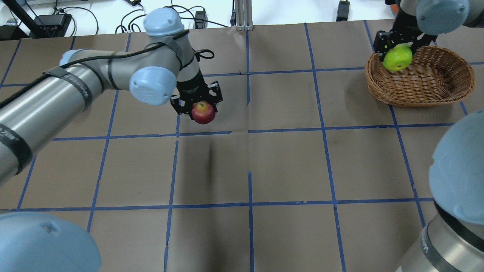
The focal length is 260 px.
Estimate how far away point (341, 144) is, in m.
0.849
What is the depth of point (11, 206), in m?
0.822
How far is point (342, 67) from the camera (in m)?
0.968
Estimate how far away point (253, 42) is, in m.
1.041
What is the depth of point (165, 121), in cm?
91.3
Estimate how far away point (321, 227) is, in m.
0.748
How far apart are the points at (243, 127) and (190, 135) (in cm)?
18.1
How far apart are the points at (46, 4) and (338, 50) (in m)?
1.415
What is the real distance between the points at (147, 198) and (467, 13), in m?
0.866
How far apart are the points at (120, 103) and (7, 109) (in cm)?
62.2
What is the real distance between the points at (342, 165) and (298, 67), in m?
0.397
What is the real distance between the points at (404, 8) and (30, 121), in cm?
76.6
